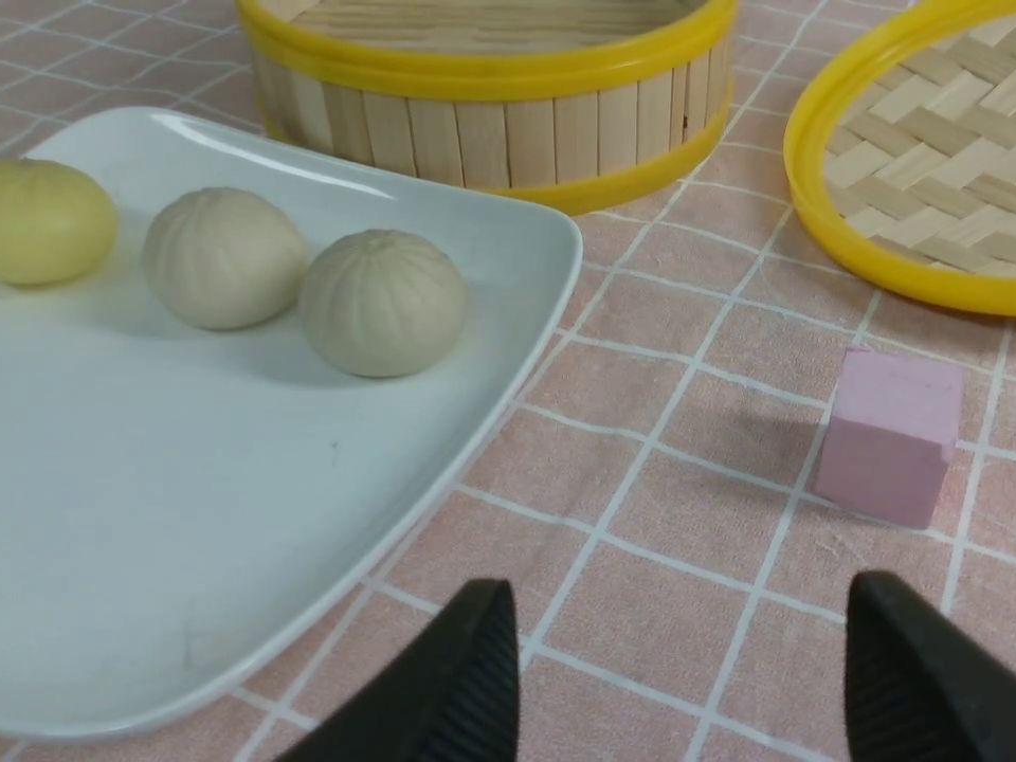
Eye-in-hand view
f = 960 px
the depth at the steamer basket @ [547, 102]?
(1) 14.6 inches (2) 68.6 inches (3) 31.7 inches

1

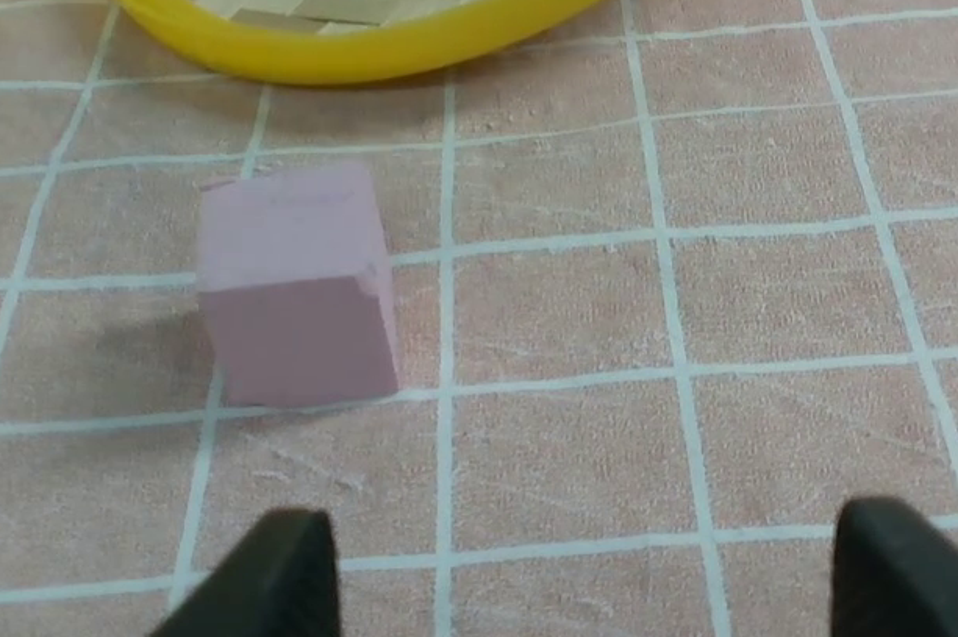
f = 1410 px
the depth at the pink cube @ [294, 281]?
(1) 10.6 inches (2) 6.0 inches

1

